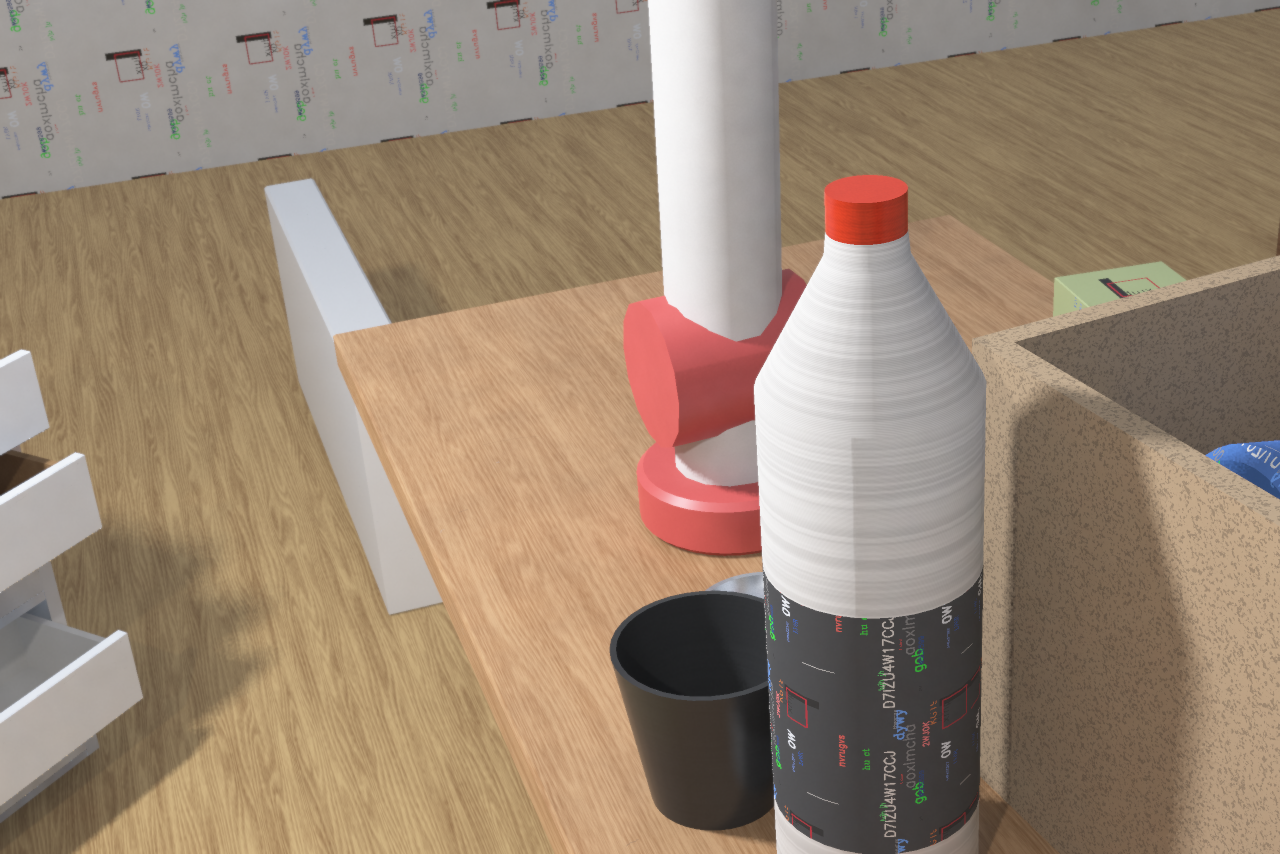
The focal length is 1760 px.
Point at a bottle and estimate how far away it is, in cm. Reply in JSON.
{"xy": [872, 547], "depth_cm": 65.4}
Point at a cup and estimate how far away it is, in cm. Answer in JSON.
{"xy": [705, 735], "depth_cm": 76.5}
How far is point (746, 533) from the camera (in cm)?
100.3
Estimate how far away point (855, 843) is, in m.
0.720
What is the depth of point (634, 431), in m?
1.163
